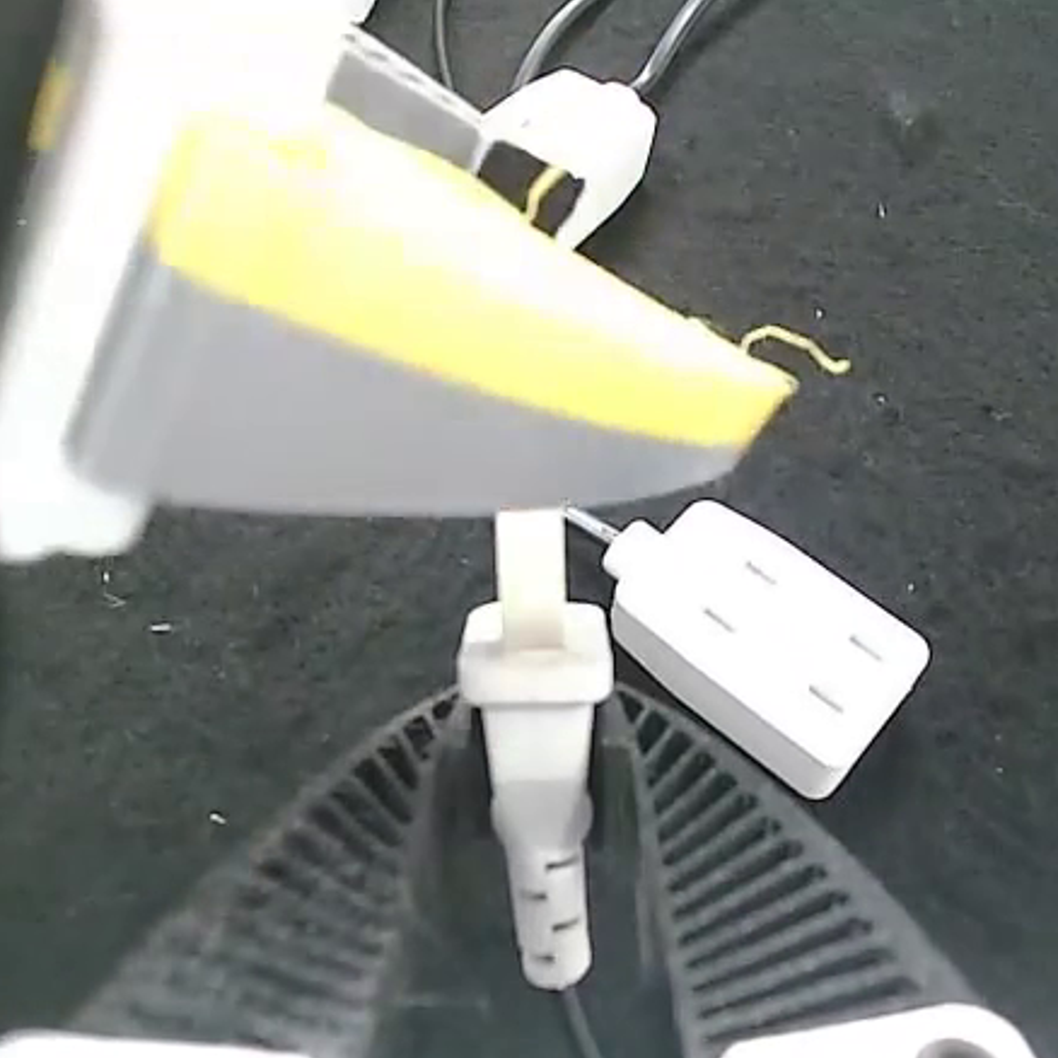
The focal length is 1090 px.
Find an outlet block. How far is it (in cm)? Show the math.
Position in the image: (769, 634)
Edge pixels: (622, 534), (878, 728)
Size in the image = sqrt((878 - 622)^2 + (728 - 534)^2) = 321 px
Physical size ≈ 5.4 cm
Depth = focal length * physical size / size in the image = 1090 * 5.4 / 321 = 18.3 cm
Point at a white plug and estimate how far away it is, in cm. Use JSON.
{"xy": [530, 829], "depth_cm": 12.0}
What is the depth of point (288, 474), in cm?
6.7
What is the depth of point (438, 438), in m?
0.071
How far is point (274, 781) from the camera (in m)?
0.179
